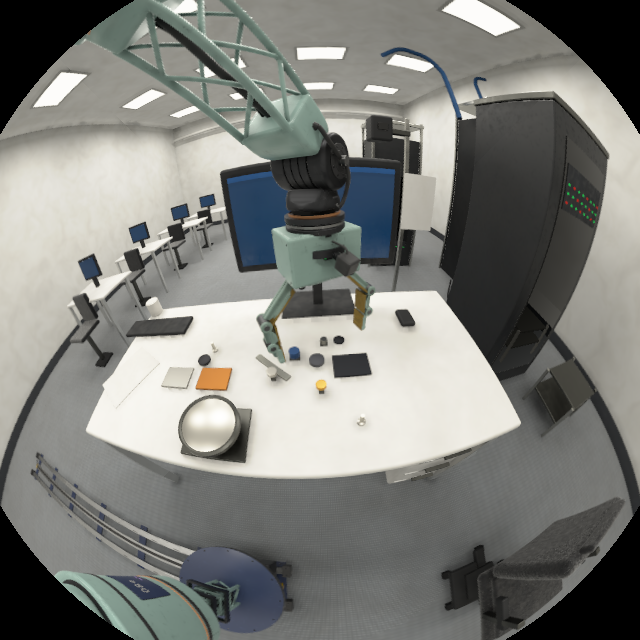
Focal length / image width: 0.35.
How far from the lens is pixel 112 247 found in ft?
9.642

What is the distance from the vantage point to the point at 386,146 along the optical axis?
201.2 centimetres

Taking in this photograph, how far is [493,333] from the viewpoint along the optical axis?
109.7 centimetres

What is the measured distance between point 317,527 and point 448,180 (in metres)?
5.407

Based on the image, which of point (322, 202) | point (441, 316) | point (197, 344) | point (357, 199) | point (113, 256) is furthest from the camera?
point (113, 256)

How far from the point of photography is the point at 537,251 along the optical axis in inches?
27.16

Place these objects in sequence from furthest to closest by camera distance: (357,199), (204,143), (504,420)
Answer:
(204,143) > (357,199) > (504,420)

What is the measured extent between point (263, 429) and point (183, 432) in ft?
0.794

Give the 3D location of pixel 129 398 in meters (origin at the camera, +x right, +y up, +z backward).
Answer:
(-0.776, -0.320, -0.633)

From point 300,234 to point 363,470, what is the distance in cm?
56.5

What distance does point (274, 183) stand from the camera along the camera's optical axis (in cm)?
70.0

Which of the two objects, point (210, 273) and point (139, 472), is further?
point (210, 273)

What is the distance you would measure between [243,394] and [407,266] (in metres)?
3.013

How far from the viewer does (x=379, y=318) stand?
969 mm

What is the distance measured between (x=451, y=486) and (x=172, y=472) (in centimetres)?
174.1

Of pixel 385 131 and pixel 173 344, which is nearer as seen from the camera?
pixel 173 344

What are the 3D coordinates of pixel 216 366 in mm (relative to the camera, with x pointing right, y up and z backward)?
(-399, -179, -783)

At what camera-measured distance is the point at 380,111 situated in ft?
13.722

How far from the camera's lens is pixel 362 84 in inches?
114.65

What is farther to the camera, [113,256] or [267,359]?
[113,256]

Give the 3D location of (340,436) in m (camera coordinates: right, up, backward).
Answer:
(0.058, -0.328, -0.568)

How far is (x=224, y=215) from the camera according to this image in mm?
6014

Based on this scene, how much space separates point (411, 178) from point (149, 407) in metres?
1.670
